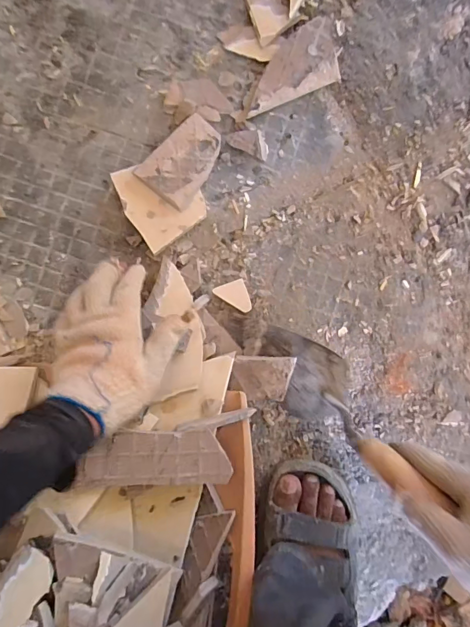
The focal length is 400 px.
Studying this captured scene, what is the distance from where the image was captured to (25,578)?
328 mm

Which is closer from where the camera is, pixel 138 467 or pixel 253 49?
pixel 138 467

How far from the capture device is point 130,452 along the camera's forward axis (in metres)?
0.396

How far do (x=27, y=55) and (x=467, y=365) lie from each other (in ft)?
2.196

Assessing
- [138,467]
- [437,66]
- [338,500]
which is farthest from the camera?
[437,66]

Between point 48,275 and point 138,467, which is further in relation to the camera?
point 48,275

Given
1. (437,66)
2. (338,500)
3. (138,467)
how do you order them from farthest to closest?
(437,66), (338,500), (138,467)

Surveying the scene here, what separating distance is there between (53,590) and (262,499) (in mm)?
236

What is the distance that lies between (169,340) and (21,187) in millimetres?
279

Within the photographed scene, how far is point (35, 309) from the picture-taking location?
473 mm

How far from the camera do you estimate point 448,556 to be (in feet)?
1.050

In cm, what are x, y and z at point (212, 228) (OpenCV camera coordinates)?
(-2.8, -10.5, 48.5)

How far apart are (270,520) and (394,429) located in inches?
7.42

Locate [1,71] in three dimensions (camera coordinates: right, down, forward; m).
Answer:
(-0.283, -0.294, 0.480)

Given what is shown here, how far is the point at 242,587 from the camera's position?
389mm

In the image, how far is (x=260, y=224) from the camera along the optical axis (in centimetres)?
49.2

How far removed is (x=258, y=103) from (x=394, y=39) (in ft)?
0.659

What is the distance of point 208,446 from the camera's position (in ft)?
1.364

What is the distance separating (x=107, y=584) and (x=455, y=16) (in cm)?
74.5

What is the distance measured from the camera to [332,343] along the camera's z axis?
1.620 ft

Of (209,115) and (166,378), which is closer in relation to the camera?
(166,378)

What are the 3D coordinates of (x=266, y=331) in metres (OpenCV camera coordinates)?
(0.036, 0.021, 0.459)

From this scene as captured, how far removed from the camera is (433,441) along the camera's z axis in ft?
1.631
